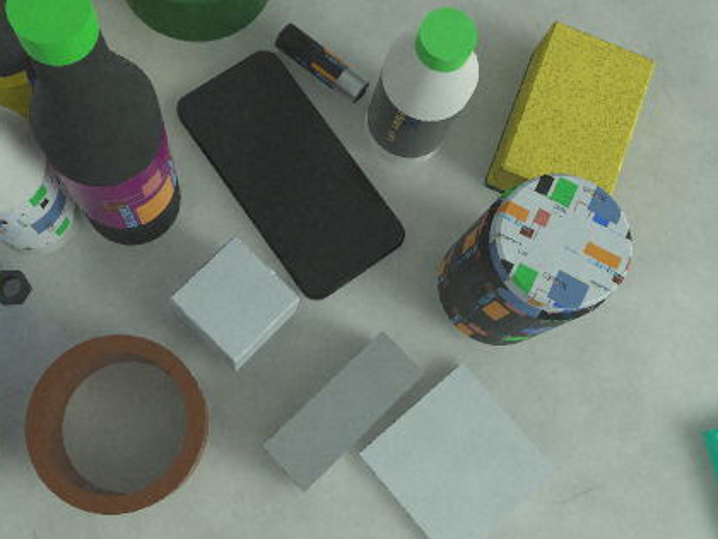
the bottle at (423,88) distance from lens: 45.2cm
point (24,495) distance from lens: 47.3cm
the sponge at (571,112) distance from lens: 52.7cm
point (470,60) distance from lens: 45.5cm
point (411,144) distance from lens: 51.1cm
